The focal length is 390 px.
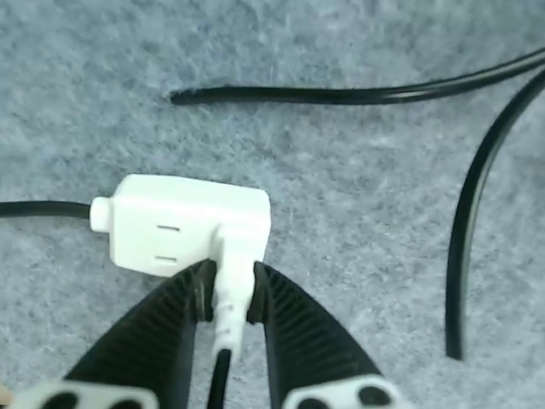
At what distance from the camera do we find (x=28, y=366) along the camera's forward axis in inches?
6.57

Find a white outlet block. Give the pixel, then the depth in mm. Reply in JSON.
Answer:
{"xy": [178, 228], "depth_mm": 128}

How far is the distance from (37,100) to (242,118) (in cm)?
6.0

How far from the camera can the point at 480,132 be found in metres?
0.12

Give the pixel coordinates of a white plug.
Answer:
[232, 308]

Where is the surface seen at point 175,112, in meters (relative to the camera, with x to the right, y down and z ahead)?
(-0.027, -0.027, 0.116)

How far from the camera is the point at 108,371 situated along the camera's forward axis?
81mm

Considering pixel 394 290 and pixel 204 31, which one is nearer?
pixel 204 31

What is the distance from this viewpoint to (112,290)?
0.489 feet

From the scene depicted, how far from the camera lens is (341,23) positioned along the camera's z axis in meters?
0.10

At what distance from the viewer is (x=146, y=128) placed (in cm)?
11.8

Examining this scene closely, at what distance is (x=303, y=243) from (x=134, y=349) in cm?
7.0

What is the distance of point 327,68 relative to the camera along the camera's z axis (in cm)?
11.0

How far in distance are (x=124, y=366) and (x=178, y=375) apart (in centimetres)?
1.1

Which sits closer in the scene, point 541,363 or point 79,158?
point 79,158

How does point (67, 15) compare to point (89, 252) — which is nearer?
point (67, 15)

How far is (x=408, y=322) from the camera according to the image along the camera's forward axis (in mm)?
155

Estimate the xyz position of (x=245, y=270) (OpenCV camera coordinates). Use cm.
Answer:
(-0.7, 2.1, 12.0)
